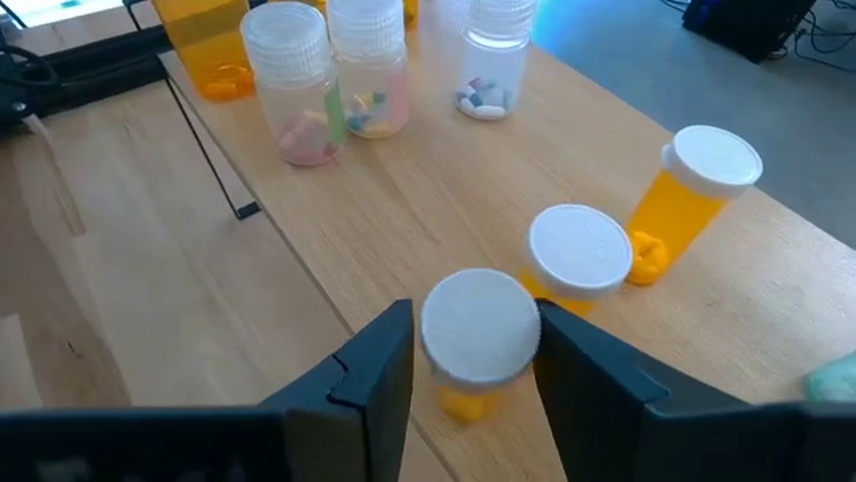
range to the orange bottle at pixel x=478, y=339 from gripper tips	0.018 metres.
